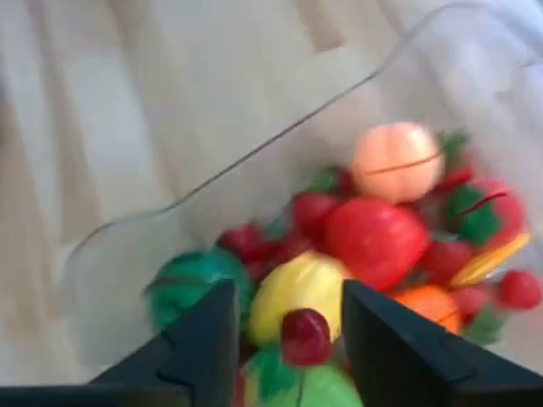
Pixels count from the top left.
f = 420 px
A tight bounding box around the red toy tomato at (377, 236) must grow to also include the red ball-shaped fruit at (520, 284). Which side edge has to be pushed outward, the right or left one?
Right.
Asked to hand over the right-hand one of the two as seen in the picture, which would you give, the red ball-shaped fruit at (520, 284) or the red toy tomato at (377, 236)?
The red ball-shaped fruit.
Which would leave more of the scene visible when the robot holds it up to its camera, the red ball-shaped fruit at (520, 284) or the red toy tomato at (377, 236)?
The red ball-shaped fruit.
